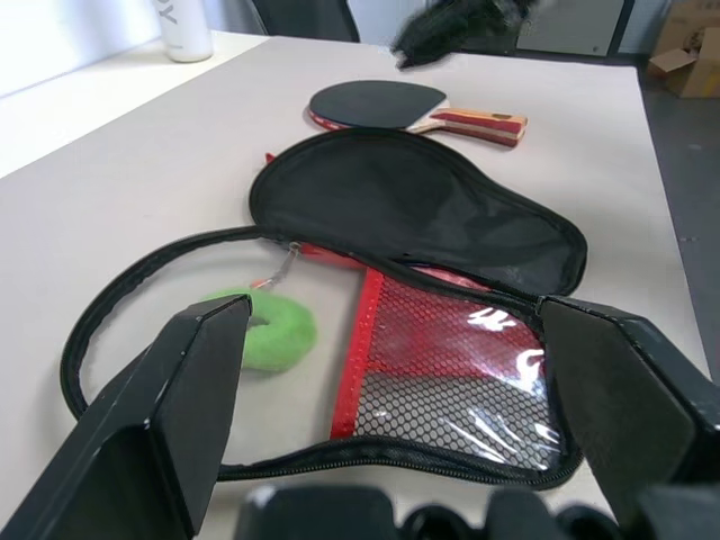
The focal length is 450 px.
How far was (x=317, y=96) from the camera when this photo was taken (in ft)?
1.821

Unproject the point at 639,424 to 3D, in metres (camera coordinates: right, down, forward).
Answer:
(0.044, 0.023, 0.068)

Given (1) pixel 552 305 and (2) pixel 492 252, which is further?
(2) pixel 492 252

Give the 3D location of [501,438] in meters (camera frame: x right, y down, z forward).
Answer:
(0.068, 0.077, 0.207)

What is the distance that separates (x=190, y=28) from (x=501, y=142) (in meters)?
0.538

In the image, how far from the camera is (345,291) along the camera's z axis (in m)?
0.296

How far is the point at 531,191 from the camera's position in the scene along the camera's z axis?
0.389 meters

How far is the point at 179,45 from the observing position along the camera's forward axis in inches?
27.70

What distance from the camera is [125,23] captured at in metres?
0.737

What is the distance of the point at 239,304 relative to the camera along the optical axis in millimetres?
96

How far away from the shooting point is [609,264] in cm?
30.9

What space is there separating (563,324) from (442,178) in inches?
11.99

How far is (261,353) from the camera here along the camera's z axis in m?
0.245

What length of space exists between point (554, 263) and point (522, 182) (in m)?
0.128

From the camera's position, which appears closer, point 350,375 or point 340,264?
point 350,375

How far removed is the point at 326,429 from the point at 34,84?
2.287ft

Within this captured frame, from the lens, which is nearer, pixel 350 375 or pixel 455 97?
pixel 350 375

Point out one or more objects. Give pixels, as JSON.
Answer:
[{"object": "table tennis paddle", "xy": [377, 104]}]
